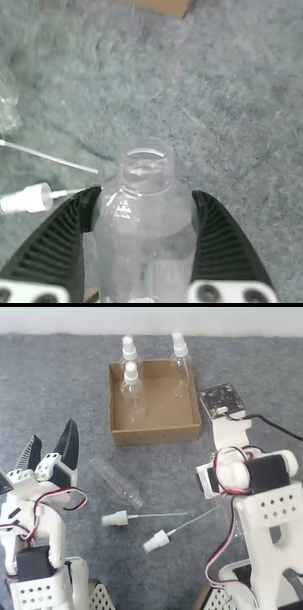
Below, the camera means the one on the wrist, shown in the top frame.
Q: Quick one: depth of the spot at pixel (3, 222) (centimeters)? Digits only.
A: 25.3
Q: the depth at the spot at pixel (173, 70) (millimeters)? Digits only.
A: 250
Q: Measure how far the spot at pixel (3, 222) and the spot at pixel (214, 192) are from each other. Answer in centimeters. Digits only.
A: 19.0
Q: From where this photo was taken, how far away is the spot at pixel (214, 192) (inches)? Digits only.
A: 10.0
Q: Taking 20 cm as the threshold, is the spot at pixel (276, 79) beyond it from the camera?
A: yes
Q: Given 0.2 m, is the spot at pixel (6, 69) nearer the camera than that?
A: no
